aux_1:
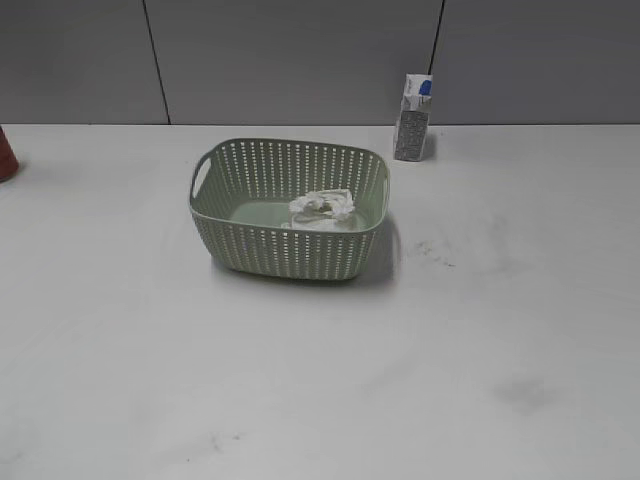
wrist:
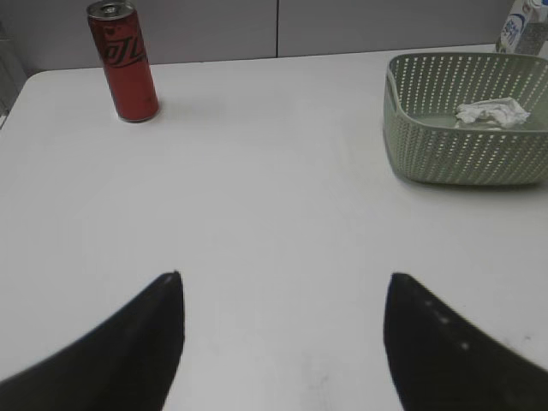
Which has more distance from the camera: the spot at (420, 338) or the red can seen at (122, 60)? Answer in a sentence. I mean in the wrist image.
Comparing how far the red can seen at (122, 60) and the spot at (420, 338) are from the camera, the farther is the red can seen at (122, 60).
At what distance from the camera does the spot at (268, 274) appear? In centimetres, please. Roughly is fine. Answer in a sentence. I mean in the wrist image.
From the lens, the spot at (268, 274) is about 39 cm away.
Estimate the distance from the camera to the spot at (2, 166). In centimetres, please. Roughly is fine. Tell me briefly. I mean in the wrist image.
The depth of the spot at (2, 166) is 48 cm.
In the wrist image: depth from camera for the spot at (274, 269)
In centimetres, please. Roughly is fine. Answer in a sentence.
Along the camera's viewing axis, the spot at (274, 269) is 39 cm out.
